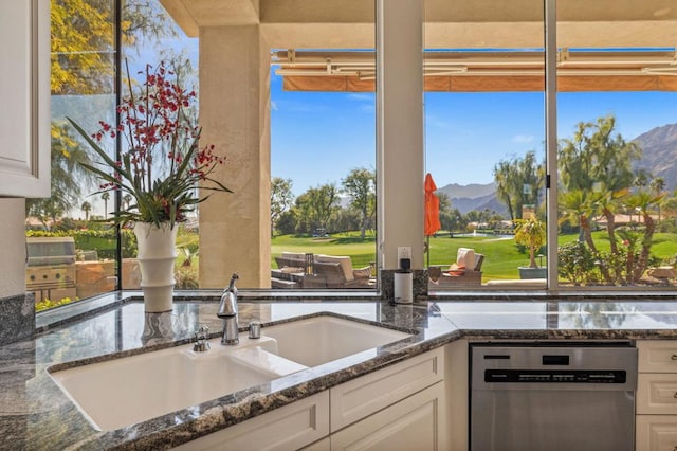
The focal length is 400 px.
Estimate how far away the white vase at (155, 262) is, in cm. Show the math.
Opposite edges: (155, 224), (155, 313)
True size ≈ 37.7 cm
Apparent size = 313 - 224 = 89 px
Depth = focal length · true size / apparent size = 400 · 37.7 / 89 = 169.4 cm
